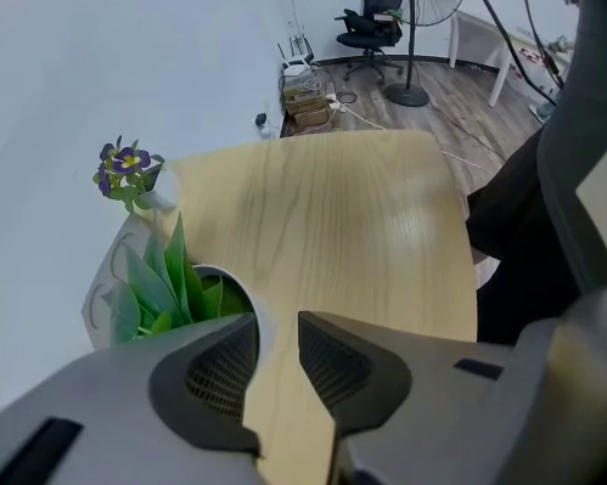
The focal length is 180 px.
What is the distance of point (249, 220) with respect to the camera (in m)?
0.251

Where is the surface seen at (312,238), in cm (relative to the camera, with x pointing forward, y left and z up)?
(22.6, -1.1, 0.4)

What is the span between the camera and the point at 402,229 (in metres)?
0.212

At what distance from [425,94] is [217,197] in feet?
6.620

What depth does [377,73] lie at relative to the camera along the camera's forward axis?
4.859 ft

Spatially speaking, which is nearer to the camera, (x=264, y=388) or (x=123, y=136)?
(x=264, y=388)

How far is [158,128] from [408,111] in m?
1.721

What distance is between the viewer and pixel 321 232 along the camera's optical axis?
0.227 m

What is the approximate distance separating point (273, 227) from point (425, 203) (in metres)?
0.202

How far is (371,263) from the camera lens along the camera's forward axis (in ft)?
0.672

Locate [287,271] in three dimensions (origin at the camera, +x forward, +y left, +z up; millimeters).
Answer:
(217, 18, -35)

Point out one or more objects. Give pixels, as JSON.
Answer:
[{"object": "plant", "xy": [172, 287]}]

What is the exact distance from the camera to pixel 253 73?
776 mm

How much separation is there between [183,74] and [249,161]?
48.1cm

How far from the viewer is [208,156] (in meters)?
0.328

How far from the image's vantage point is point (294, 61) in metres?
1.102

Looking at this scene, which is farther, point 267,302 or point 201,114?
point 201,114
